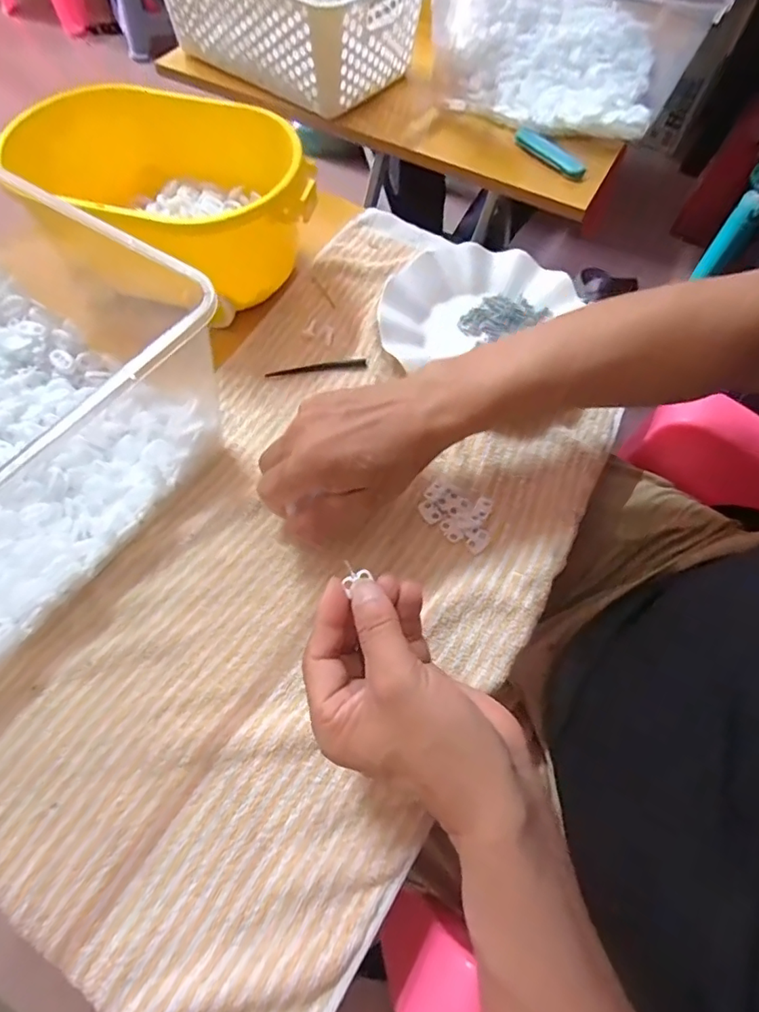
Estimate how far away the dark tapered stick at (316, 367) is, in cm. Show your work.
Edge pixels: (265, 374), (367, 363)
True size across the line of sight ≈ 8.8 cm
Size in pixels = √((367 - 265)² + (374 - 363)²) = 103 px
Focal length ≈ 520 px
Distance from the camera = focal length · true size / size in pixels = 520 · 8.8 / 103 = 44.4 cm
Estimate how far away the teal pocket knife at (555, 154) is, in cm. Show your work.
Edge pixels: (515, 132), (584, 175)
True size across the line of sight ≈ 9.5 cm
Size in pixels = √((584 - 515)² + (175 - 132)²) = 81 px
Distance from the camera = focal length · true size / size in pixels = 520 · 9.5 / 81 = 61.0 cm
